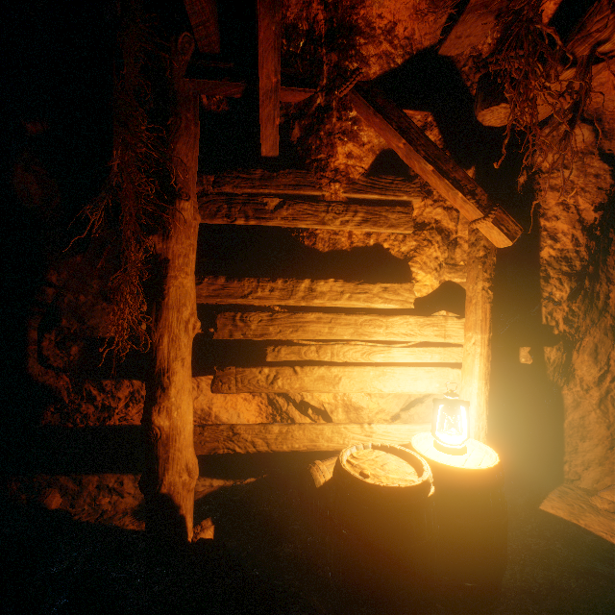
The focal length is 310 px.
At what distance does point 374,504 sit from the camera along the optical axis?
1.77m

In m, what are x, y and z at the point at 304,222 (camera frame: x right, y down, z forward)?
(-0.03, -0.77, 2.77)

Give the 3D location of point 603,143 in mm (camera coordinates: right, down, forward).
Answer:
(2702, -1493, 2803)

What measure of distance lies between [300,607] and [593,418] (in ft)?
12.5

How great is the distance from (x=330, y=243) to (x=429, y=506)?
2.16m

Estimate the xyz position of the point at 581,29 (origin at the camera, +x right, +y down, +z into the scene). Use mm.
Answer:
(1659, -1682, 1859)

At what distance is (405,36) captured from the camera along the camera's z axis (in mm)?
2270

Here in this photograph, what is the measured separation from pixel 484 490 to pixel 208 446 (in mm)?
2146

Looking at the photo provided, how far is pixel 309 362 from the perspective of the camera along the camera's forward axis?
314 centimetres

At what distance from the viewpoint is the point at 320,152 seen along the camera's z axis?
270 centimetres

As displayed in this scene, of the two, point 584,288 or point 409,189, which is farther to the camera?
point 584,288

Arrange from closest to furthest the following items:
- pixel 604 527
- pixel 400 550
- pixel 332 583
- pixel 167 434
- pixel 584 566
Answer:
pixel 400 550 → pixel 332 583 → pixel 167 434 → pixel 584 566 → pixel 604 527

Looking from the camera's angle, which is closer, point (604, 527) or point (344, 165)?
point (344, 165)

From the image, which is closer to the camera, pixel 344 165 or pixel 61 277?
pixel 344 165

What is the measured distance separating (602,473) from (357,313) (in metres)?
3.65

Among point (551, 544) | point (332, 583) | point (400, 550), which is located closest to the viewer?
point (400, 550)

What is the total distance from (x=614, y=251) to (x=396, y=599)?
13.1 feet

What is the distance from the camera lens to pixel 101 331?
298 cm

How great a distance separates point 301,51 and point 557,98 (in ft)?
5.93

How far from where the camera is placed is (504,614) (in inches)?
86.4

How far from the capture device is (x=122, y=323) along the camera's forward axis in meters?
2.05

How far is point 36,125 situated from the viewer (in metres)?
2.73

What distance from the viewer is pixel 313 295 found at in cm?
278
